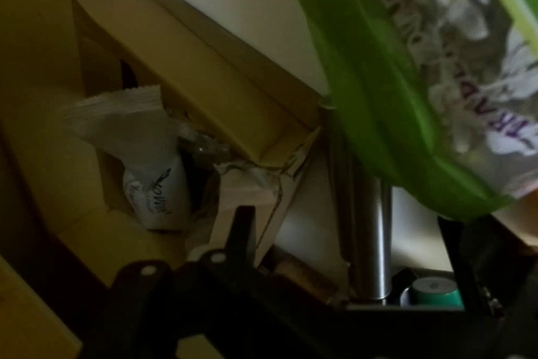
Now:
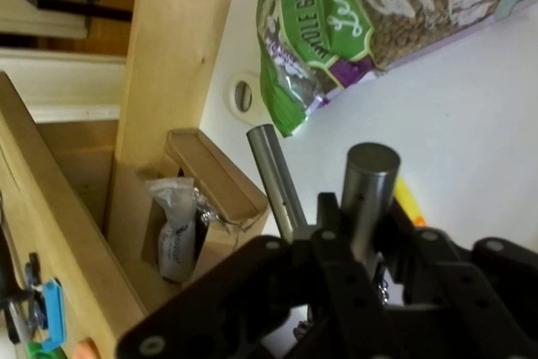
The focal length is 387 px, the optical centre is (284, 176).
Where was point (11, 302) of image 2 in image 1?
out of view
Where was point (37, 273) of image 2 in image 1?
out of view
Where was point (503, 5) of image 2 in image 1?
out of view
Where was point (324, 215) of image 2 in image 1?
on the gripper
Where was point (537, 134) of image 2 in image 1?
out of view
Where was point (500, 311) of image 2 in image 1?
on the gripper
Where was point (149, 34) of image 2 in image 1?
out of view
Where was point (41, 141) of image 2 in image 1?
out of view
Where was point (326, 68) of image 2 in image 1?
out of view
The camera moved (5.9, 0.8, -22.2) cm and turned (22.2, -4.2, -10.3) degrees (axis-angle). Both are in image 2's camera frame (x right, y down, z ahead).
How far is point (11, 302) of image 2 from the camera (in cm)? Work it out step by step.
Same point in image 1: out of view, so can't triangulate
Depth by eye: about 38.9 cm
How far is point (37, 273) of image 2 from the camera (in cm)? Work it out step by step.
Same point in image 1: out of view, so can't triangulate
Depth by eye: about 34.9 cm
